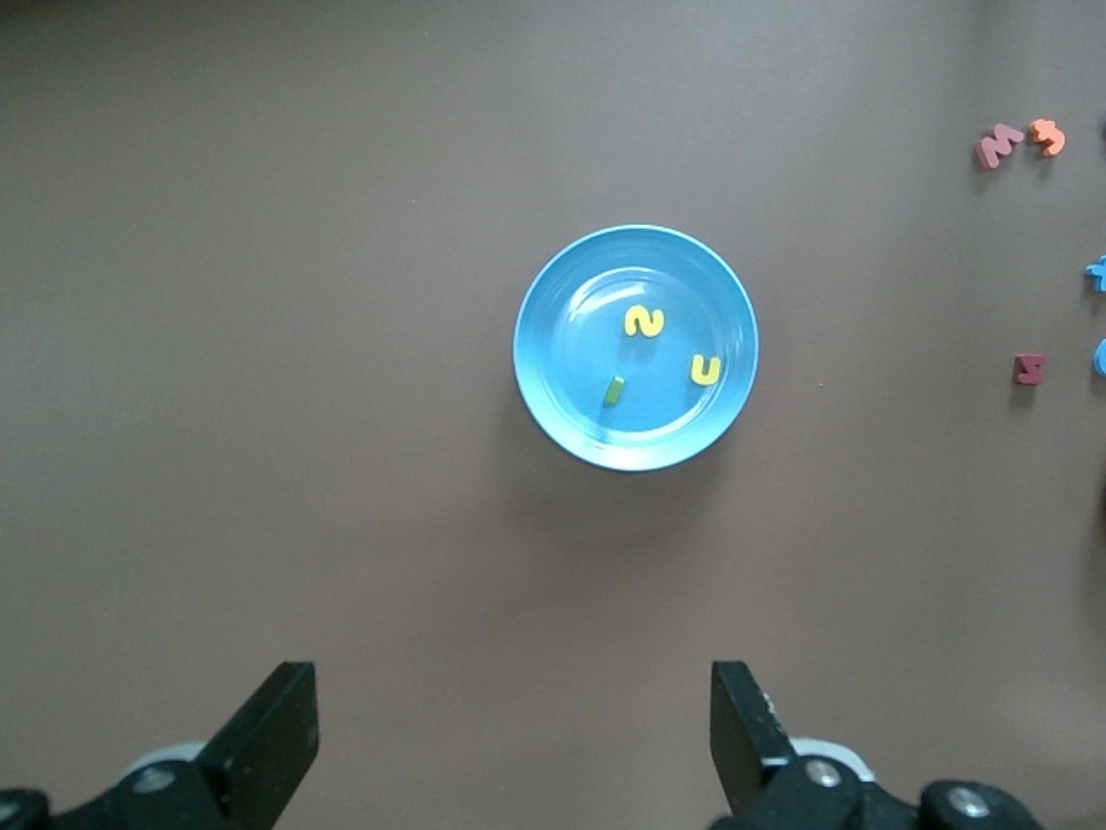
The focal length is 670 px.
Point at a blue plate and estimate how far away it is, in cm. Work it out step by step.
Location: (612, 381)
Edges: (514, 348), (757, 348)
Size in pixels = 757 − 514 = 243 px
Actual size ≈ 19.6 cm
Distance = focal length × actual size ÷ size in pixels = 670 × 19.6 ÷ 243 = 54.0 cm
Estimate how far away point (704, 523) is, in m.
0.581
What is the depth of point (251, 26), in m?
0.532
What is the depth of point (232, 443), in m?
0.570
